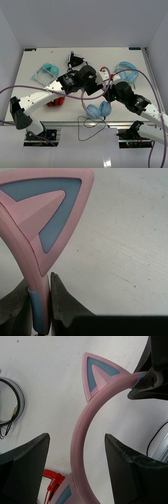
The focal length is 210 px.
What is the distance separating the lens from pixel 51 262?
98 millimetres

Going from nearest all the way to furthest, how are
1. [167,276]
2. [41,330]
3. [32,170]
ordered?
1. [32,170]
2. [41,330]
3. [167,276]

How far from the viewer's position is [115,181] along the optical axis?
31.7cm

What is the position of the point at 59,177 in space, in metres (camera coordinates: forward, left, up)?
(0.091, 0.011, 0.033)

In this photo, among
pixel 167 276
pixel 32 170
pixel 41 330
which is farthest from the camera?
pixel 167 276

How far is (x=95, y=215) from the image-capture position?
31.4 cm

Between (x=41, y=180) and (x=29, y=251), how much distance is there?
0.107ft

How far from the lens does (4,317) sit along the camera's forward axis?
67 mm

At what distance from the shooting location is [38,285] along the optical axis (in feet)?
0.322

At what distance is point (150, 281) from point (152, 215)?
0.093 m

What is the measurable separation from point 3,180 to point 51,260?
42mm

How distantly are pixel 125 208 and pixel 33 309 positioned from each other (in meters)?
0.242

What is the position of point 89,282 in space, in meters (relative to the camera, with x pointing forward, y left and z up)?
(0.304, -0.007, -0.045)

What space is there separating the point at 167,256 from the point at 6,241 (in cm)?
25.6

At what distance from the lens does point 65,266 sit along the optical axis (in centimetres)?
31.0

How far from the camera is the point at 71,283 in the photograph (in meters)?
0.306

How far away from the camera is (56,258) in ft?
0.321

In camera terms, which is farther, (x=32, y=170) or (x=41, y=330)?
(x=41, y=330)

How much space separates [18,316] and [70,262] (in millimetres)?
238

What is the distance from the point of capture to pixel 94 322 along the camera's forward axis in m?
0.033

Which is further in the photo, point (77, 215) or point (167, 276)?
point (167, 276)

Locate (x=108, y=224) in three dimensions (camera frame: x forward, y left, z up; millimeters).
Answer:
(311, -35, 39)
